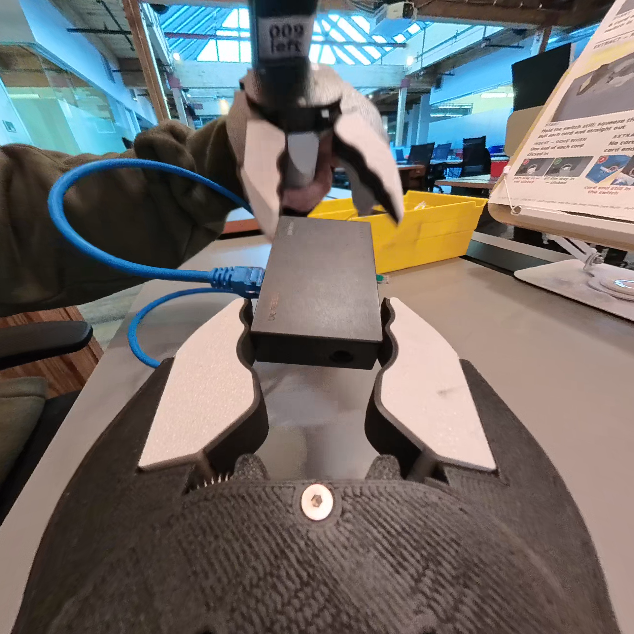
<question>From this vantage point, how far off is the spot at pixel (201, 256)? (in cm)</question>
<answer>About 61.6 cm from the camera.</answer>
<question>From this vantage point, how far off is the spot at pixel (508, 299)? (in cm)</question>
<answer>About 36.3 cm from the camera.</answer>
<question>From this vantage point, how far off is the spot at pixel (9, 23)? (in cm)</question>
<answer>About 326.7 cm from the camera.</answer>
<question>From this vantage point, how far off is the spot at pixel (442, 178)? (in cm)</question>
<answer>About 484.5 cm from the camera.</answer>
